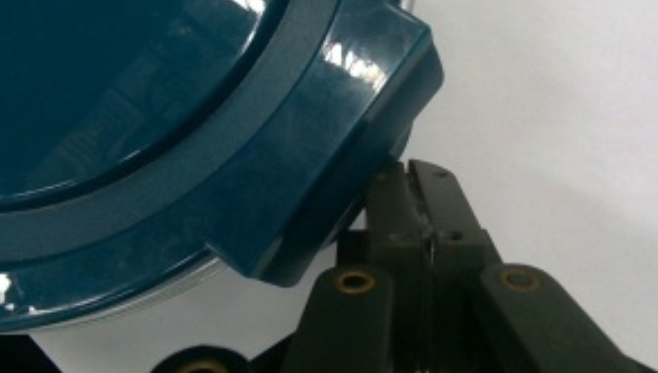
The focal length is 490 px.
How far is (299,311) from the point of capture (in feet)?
0.459

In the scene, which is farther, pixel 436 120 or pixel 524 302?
pixel 436 120

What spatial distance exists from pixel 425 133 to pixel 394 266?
0.077 metres

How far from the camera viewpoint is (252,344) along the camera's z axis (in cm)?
14.2

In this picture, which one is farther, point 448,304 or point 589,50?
point 589,50

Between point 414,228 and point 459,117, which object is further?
point 459,117

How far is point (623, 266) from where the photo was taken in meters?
0.128

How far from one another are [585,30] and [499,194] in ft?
0.191

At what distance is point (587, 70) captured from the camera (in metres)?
0.140

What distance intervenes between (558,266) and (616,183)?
0.029 meters

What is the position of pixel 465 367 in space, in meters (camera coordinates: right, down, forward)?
(0.022, 0.028, 0.076)

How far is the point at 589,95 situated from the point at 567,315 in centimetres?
10.0

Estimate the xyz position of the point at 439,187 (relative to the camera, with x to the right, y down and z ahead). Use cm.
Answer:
(2.2, 0.0, 9.5)

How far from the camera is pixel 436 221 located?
0.270ft

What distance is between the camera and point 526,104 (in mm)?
141

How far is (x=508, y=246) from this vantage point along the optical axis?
13.4 cm

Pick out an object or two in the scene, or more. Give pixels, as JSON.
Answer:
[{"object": "teal lid", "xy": [115, 75]}, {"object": "lid clip", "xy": [362, 117]}]

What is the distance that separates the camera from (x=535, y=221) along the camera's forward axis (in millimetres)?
134
